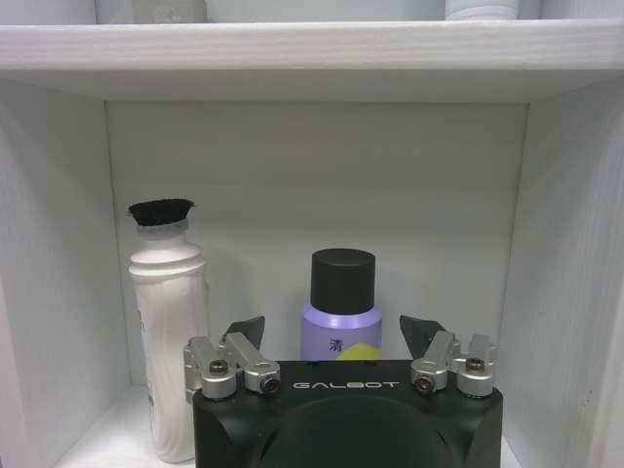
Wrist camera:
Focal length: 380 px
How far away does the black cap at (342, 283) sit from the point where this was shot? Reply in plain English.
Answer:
Seen from the camera, the black cap at (342, 283) lies at a depth of 18.9 cm.
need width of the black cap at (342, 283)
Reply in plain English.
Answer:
To fit around the black cap at (342, 283), the fingers should spread 3.2 cm.
